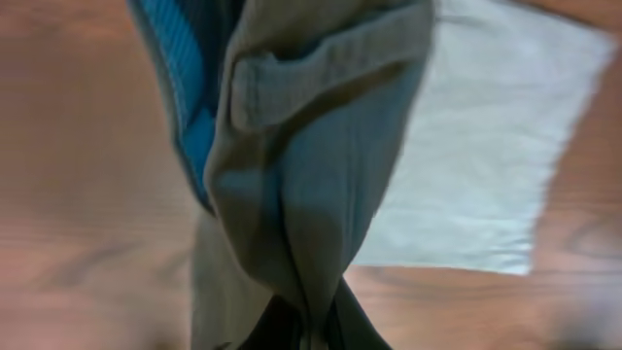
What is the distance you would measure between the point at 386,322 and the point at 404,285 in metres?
0.050

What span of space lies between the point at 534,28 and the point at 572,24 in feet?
0.132

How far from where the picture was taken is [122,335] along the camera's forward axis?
0.324m

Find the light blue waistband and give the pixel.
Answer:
(180, 87)

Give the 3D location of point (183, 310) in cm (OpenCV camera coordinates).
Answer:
(-13.5, 14.0, 32.4)

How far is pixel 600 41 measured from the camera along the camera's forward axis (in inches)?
11.98

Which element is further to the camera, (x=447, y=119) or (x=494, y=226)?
(x=494, y=226)

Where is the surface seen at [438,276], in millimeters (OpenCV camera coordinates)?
(139, 112, 350)

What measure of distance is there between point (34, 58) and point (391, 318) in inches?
16.48

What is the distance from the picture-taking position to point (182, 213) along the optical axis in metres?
0.300

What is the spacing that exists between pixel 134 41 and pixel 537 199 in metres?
0.423

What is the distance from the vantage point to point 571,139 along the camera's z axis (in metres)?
0.327

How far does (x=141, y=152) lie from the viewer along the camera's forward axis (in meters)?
0.282

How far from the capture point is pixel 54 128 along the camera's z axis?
0.269 meters

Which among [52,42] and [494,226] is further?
[494,226]

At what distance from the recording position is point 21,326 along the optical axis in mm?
309

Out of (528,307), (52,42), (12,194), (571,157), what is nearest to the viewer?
(52,42)

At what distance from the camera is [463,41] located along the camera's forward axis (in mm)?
289
